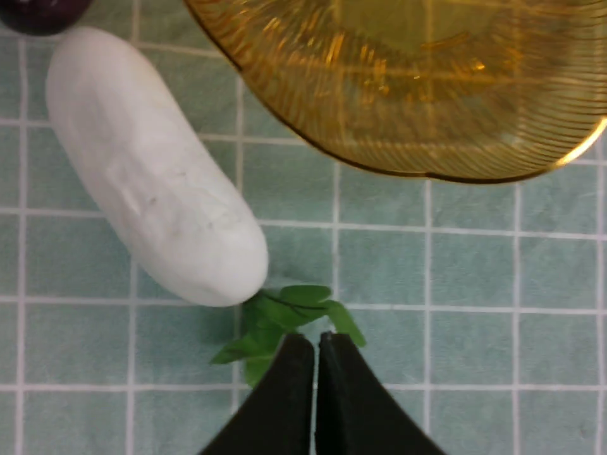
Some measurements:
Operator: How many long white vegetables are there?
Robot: Just one
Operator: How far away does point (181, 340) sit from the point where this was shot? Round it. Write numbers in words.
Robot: Twenty-six centimetres
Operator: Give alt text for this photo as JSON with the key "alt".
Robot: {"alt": "A white radish-like vegetable with green leaves beside an amber glass dish on a green surface with a white grid, with a dark gripper at the bottom edge"}
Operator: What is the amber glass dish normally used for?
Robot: Serving or holding food
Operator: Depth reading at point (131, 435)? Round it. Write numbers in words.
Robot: Twenty-six centimetres
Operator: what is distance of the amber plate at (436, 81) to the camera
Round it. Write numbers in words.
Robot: Twenty-nine centimetres
